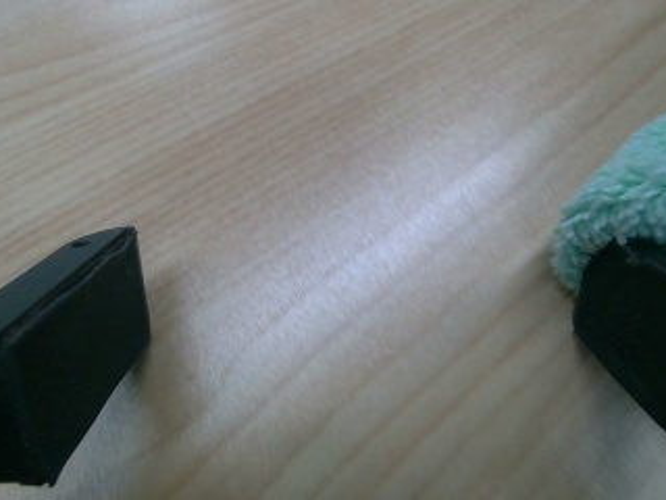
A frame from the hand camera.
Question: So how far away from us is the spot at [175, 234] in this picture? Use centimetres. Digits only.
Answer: 10.5

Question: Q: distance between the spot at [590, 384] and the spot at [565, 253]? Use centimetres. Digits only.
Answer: 2.8

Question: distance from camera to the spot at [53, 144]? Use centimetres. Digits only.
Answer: 11.4

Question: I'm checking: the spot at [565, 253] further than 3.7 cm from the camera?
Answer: Yes.

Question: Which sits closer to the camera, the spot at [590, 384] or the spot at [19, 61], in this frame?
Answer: spot at [590, 384]

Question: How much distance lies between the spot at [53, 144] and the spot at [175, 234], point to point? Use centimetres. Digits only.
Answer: 4.2

